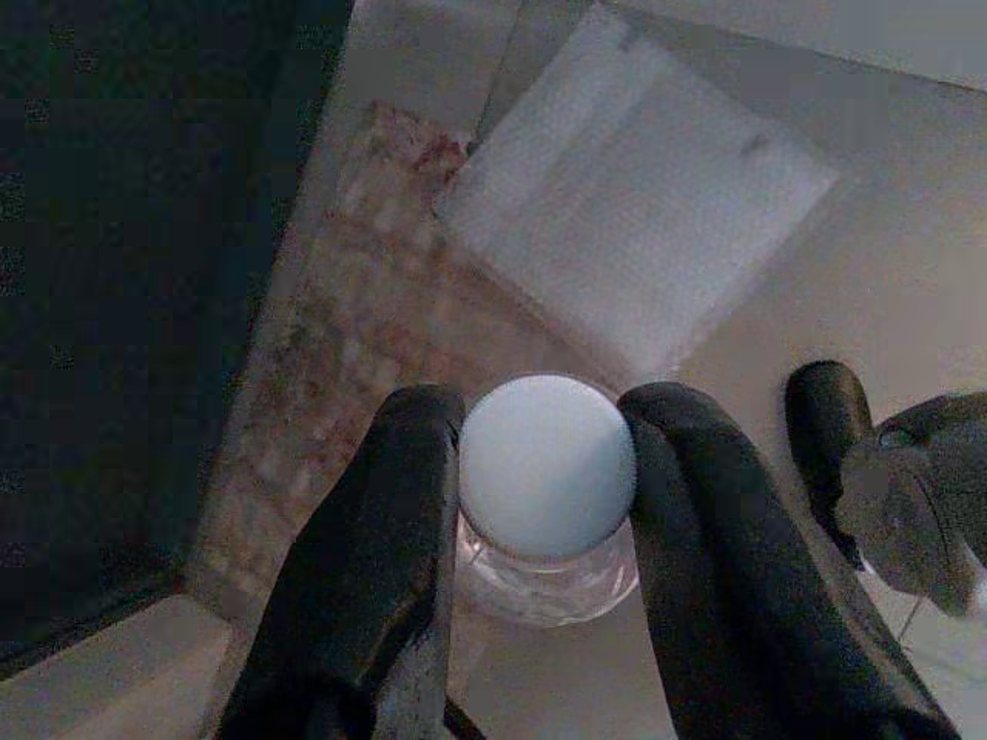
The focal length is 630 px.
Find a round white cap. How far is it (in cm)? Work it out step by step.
Position in the image: (546, 447)
Endpoints: (547, 375), (547, 557)
Size in pixels = 557 − 375 = 182 px
Actual size ≈ 2.5 cm
Distance from the camera = focal length × actual size ÷ size in pixels = 630 × 2.5 ÷ 182 = 8.7 cm
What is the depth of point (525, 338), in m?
0.670
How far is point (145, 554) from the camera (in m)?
0.785
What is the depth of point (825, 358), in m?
0.586
